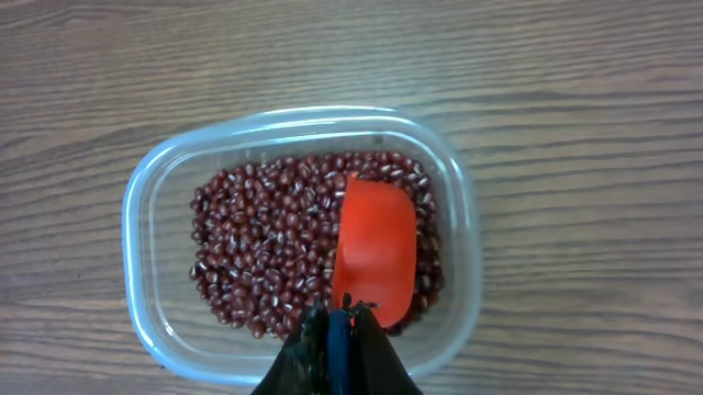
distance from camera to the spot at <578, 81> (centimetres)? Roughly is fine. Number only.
20

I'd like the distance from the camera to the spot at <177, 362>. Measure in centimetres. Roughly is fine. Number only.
16

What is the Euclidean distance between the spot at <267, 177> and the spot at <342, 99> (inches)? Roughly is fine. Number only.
3

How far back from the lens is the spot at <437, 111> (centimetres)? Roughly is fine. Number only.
21

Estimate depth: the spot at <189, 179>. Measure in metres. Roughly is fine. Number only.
0.23

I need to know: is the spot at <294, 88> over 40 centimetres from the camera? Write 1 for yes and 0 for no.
0

